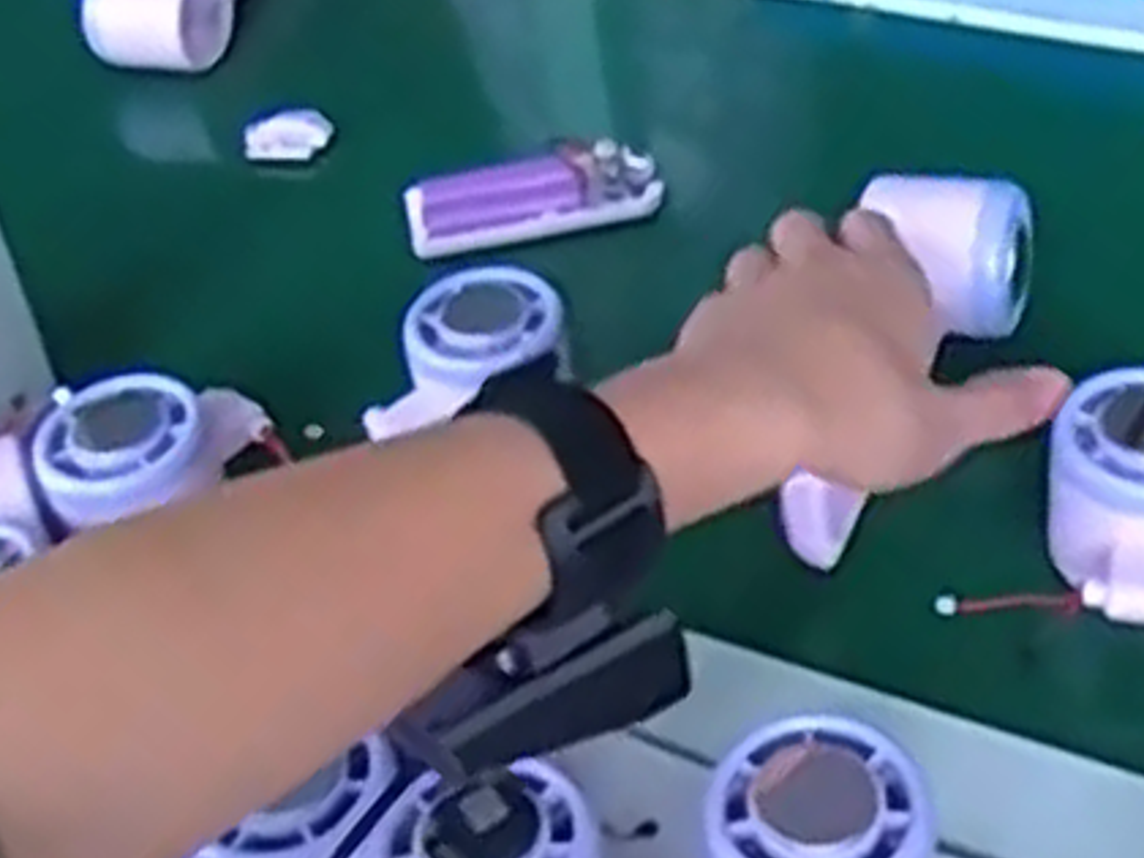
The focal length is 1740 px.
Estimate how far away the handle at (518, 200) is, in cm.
73.6
